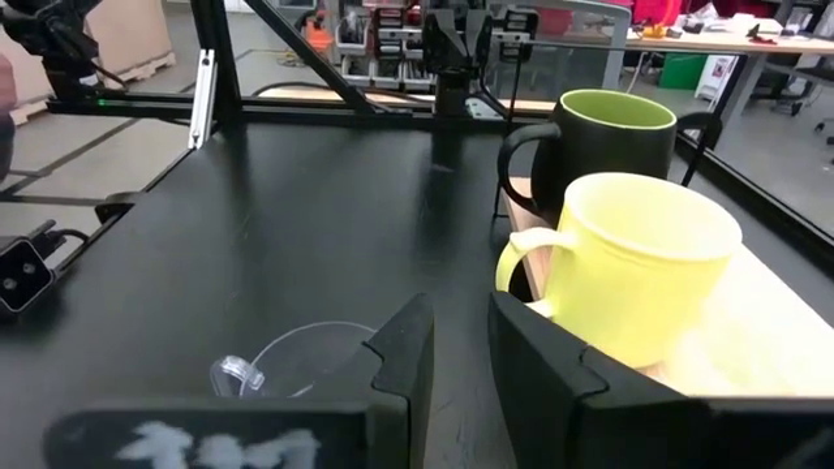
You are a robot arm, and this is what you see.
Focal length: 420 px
Prompt: Hey, is the yellow mug at (630,295) within 6 centimetres of your fingertips right now?
Response: no

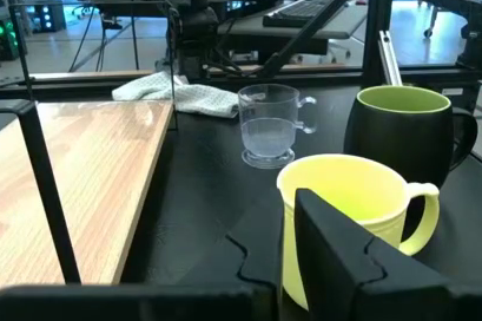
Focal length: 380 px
Prompt: Hey, is the yellow mug at (357,184) within 12 centimetres of your fingertips right now?
Response: no

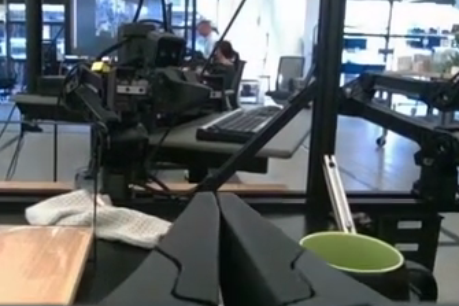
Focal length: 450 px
Prompt: Hey, is the cup at (356,253) within 20 centimetres of your fingertips right now?
Response: no

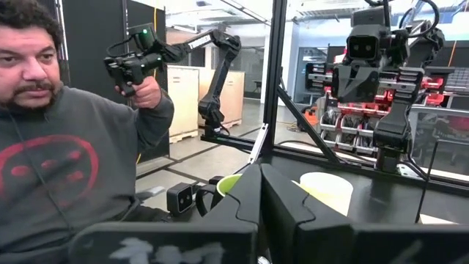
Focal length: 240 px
Prompt: Hey, is the cup at (330,188) within 20 centimetres of your fingertips right now?
Response: no

